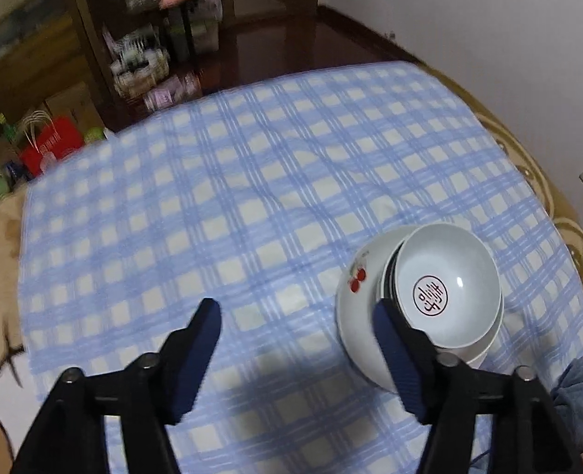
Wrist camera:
Query: Quick one: depth of the blue-checked cloth located at <255, 205> (millimeters)?
Result: 346 mm.
Query: closest to cam between the spot at <230, 38> and the red emblem located at <431, 296>?
Result: The red emblem located at <431, 296>.
Query: Find the distance between the spot at <230, 38> and the blue-checked cloth located at <255, 205>. I need it in millimeters.
Result: 1700 mm.
Query: Is the spot at <457, 19> less than 2000 mm out from the lens? (Y/N)
Result: Y.
Query: how far away is the red emblem located at <431, 296> from the spot at <269, 447>
I need it in millimeters.
Result: 227 mm.
Query: How far is the spot at <457, 19> away from the spot at <414, 18> (millimeters)?
Result: 284 mm.
Query: the depth at the spot at <416, 36> (millimeters)?
Result: 1157 mm.
